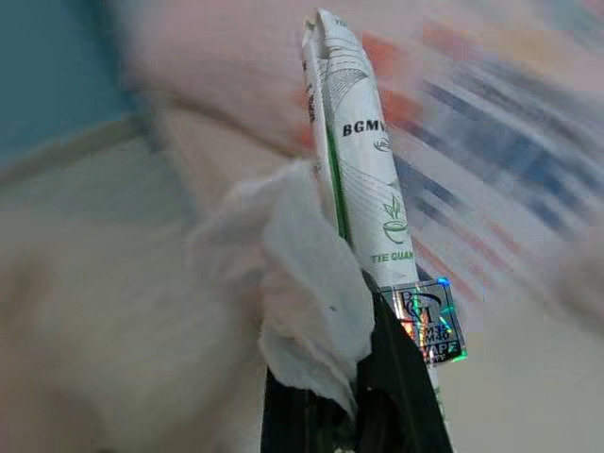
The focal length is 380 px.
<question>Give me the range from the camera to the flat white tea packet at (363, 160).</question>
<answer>Approx. 12.4 centimeters.</answer>
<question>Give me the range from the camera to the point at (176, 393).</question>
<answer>Approx. 83.5 centimeters.</answer>
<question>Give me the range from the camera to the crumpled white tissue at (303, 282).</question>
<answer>Approx. 6.6 centimeters.</answer>
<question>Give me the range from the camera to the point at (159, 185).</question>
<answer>Approx. 103.2 centimeters.</answer>
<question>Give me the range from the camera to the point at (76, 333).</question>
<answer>Approx. 85.1 centimeters.</answer>
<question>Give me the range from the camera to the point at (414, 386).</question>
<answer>Approx. 6.6 centimeters.</answer>
